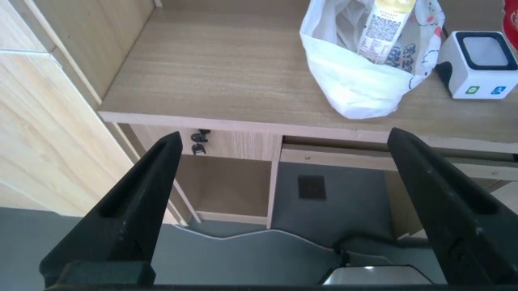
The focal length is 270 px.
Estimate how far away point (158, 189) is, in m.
0.10
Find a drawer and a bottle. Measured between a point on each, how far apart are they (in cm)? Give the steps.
Drawer: pixel (238, 145), depth ≈ 51.8 cm
Bottle: pixel (396, 16), depth ≈ 41.4 cm
Offset across the image ≈ 32.5 cm
Depth offset = 51.8 - 41.4 = 10.4 cm
Distance = √(offset across the image² + depth offset²) = √(32.5² + 10.4²) = 34.1 cm
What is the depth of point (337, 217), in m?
1.10
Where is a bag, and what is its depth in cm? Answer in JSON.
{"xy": [364, 87], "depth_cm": 41.5}
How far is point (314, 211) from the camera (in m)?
1.11
